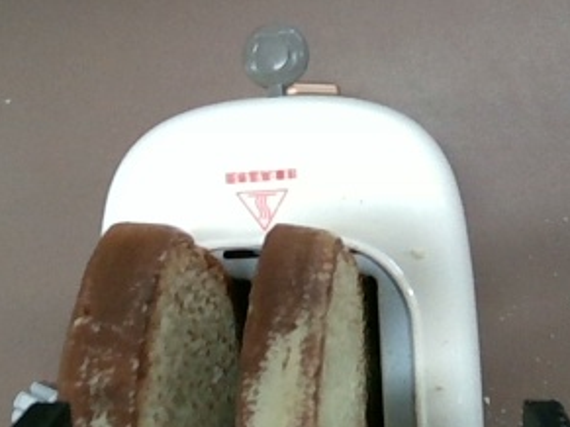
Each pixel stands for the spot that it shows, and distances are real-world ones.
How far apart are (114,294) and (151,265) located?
12mm

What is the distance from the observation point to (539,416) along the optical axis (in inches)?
5.53

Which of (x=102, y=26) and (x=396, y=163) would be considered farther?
(x=102, y=26)

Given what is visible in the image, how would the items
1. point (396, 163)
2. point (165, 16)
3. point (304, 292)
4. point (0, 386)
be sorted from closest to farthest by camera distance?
point (304, 292), point (396, 163), point (165, 16), point (0, 386)

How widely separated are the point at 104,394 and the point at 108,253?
37 mm

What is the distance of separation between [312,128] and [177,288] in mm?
76

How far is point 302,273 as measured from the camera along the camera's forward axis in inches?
7.13

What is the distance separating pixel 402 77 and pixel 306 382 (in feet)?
0.876

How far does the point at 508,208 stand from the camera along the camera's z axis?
0.398 meters

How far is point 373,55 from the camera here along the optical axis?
40.5 cm

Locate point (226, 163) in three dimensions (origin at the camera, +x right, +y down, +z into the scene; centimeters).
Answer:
(-1.9, -1.7, 25.5)

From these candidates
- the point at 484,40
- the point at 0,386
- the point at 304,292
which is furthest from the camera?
the point at 0,386

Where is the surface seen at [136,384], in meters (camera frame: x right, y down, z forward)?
(-0.032, 0.037, 0.174)

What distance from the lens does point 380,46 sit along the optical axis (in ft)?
1.327

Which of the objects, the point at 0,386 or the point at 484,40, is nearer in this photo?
the point at 484,40

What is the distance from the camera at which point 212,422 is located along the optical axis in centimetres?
22.7

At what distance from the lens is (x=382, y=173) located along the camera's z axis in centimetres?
24.7

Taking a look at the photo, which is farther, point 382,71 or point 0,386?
point 0,386

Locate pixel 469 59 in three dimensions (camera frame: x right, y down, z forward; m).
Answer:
(0.099, -0.083, 0.397)

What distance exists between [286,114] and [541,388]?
23.4 cm

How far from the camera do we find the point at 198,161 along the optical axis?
0.842 feet

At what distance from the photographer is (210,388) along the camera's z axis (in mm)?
228

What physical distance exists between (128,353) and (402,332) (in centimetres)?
10.3
